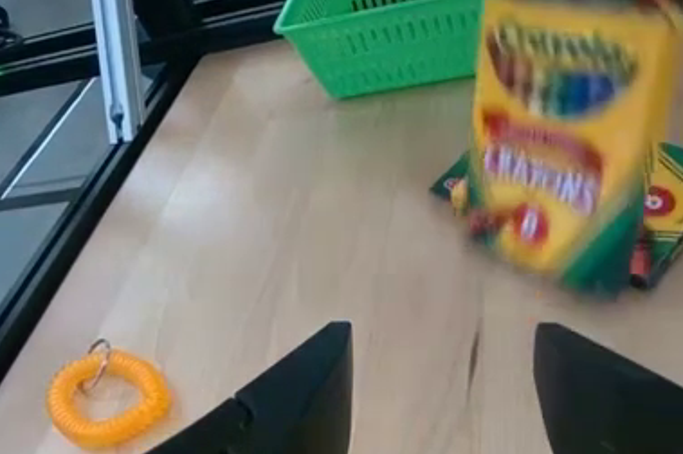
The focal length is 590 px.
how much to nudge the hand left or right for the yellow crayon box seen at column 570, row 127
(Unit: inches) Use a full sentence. The side-to-side move that centers the gripper on the yellow crayon box seen at column 570, row 127 is 1.9 in to the right.
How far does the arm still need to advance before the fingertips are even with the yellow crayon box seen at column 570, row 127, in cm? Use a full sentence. The axial distance from the jaws to the yellow crayon box seen at column 570, row 127 is 10.7 cm.
